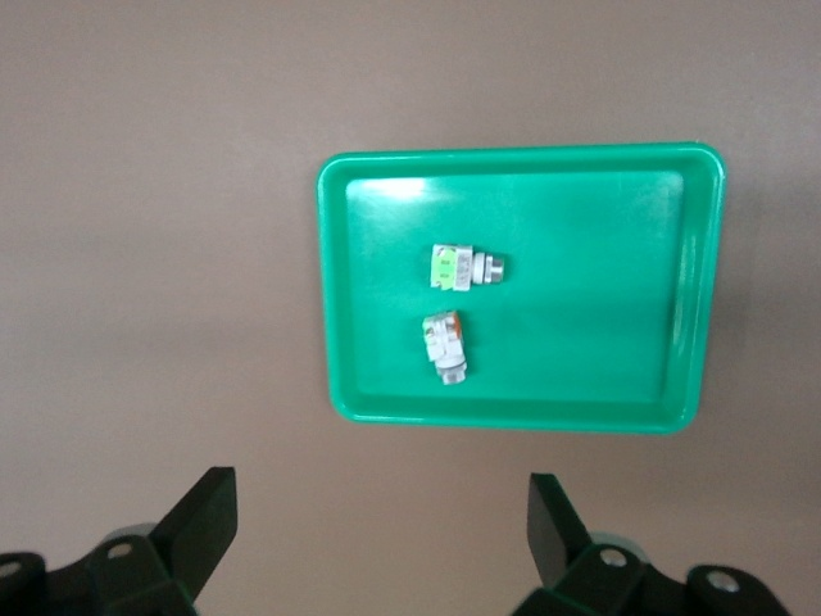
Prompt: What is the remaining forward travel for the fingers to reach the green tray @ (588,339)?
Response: 0.301 metres.

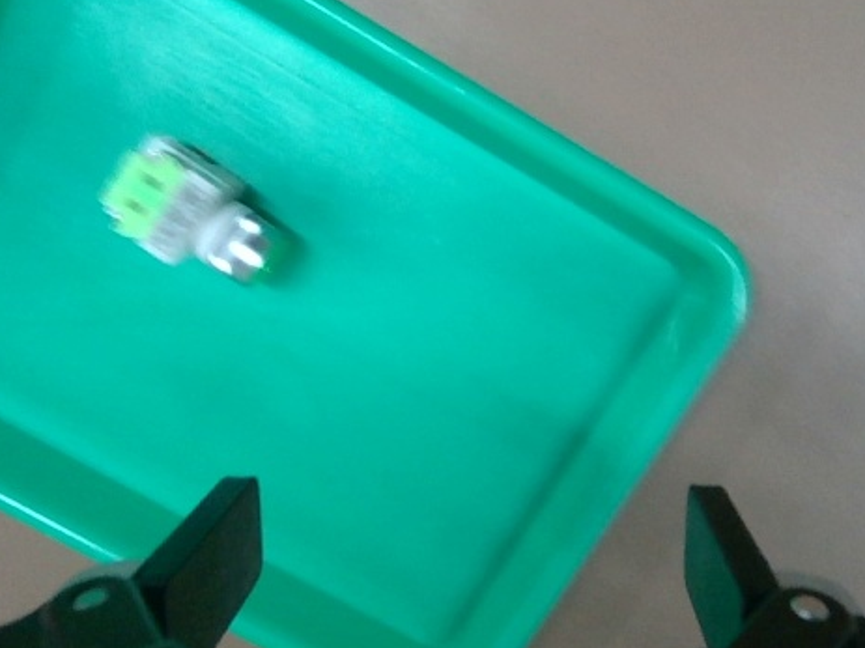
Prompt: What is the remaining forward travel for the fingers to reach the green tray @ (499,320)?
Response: 0.148 metres.

